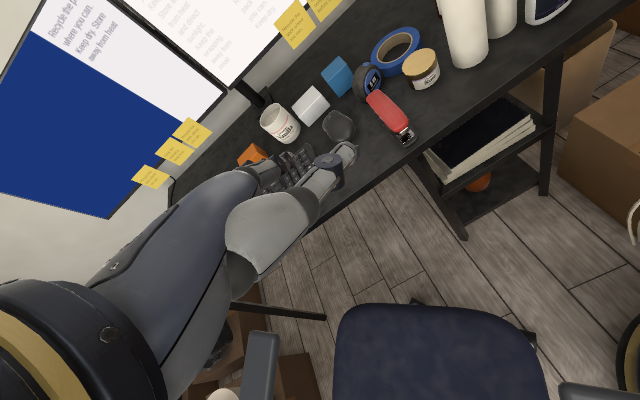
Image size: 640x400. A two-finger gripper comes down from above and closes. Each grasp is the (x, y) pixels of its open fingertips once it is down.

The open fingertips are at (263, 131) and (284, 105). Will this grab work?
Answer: Yes

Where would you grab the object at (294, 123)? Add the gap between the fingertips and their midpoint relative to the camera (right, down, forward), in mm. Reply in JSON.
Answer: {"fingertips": [[270, 137], [291, 111]], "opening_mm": 90, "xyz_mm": [-104, -201, 692]}

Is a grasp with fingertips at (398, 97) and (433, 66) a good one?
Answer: No

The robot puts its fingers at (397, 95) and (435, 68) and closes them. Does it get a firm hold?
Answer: No

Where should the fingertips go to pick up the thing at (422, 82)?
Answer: [[399, 80], [436, 84]]

